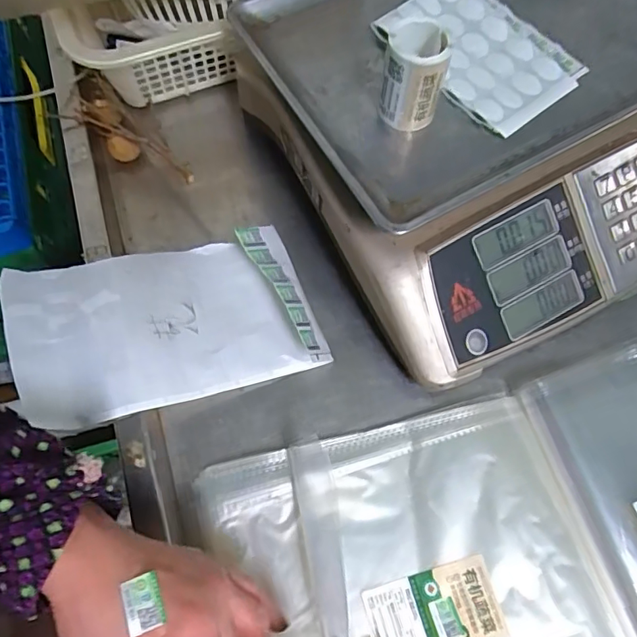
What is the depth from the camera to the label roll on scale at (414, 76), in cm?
35.8
